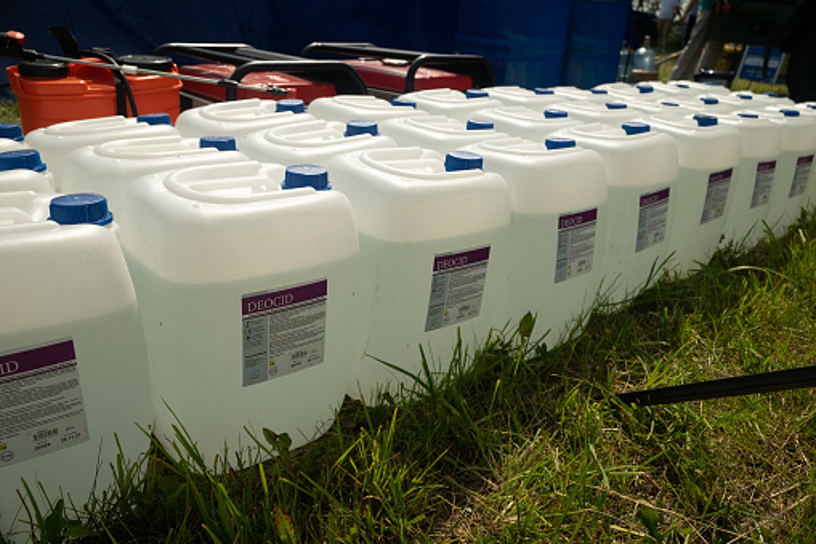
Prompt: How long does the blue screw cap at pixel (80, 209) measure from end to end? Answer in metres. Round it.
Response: Around 0.08 m

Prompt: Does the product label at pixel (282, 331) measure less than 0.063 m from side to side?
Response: No

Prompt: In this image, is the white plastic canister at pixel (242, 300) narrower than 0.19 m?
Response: No

